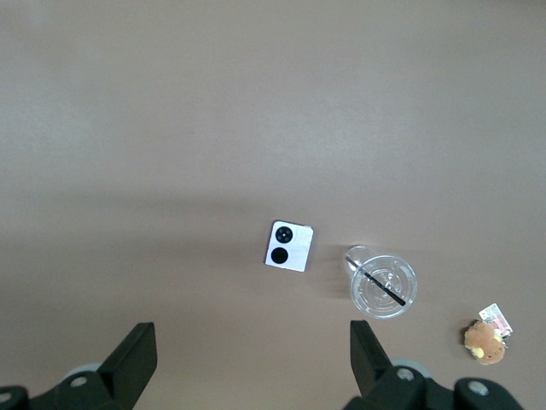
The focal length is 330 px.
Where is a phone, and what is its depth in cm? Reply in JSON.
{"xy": [291, 238], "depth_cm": 60.6}
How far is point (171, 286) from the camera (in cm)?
62.8
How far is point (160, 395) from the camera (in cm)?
65.6
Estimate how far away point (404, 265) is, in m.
0.483
